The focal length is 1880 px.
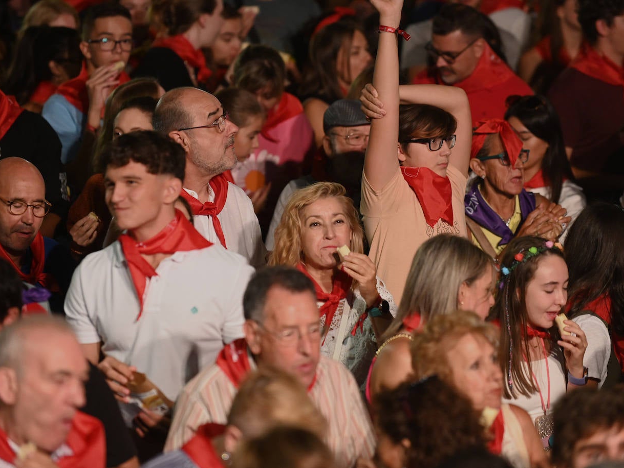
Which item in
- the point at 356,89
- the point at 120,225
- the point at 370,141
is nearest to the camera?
the point at 120,225

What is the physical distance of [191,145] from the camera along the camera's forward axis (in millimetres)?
9115

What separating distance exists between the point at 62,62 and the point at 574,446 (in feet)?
25.7

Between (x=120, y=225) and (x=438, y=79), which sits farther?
(x=438, y=79)

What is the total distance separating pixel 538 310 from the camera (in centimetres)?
856

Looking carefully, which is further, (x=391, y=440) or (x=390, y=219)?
(x=390, y=219)

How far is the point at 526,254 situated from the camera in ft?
28.7

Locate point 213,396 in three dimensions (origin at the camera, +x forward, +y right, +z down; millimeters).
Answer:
(6534, -344, 566)

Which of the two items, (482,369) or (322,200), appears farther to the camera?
(322,200)

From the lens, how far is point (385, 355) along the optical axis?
23.8 ft

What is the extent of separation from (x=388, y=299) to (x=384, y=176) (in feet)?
1.93

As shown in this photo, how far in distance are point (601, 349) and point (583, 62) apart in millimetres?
4709

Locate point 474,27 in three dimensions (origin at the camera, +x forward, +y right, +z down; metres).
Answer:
(12.72, 1.10, -1.40)

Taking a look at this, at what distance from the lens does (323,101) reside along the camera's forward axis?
13.4m

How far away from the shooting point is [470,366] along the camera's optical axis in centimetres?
662

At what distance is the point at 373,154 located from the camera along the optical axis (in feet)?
28.7

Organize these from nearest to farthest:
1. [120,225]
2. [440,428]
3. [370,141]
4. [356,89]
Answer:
1. [440,428]
2. [120,225]
3. [370,141]
4. [356,89]

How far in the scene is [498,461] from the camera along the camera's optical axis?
17.5 feet

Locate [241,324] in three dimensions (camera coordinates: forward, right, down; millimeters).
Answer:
(7413, -277, 359)

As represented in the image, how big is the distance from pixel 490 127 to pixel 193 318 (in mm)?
4141

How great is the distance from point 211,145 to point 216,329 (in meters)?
1.88

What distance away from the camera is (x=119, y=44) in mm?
12854

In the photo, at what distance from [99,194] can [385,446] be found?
12.7 feet
